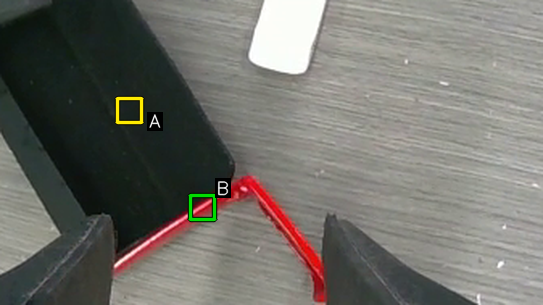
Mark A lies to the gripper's left.
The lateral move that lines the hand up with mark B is 9mm to the left.
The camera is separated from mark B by 309mm.
